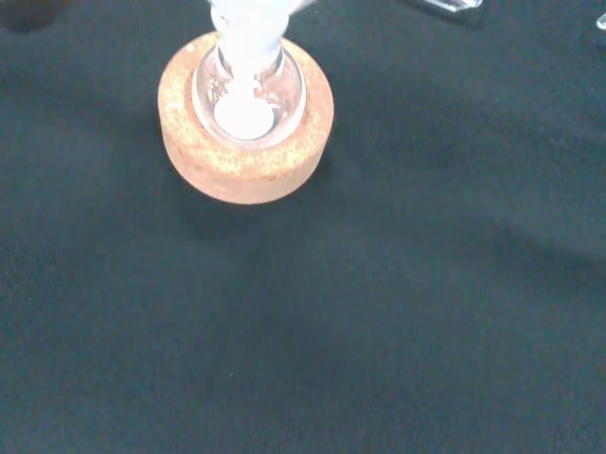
I want to know how far the spot at pixel (x=322, y=126) is from the camera. -> ~26.3 cm
Do you think the spot at pixel (x=117, y=416) or the spot at pixel (x=164, y=185) is closer to the camera? -> The spot at pixel (x=117, y=416)
From the flask seen at (x=248, y=90), how far is the spot at pixel (x=150, y=362)? -> ~12.1 cm
the depth at the spot at pixel (x=589, y=219)? -> ~30.5 cm
the camera and the flask seen at (x=248, y=90) more than 11 cm apart? -> Yes
What distance separates the spot at pixel (x=5, y=158) from the camera? -> ~26.3 cm
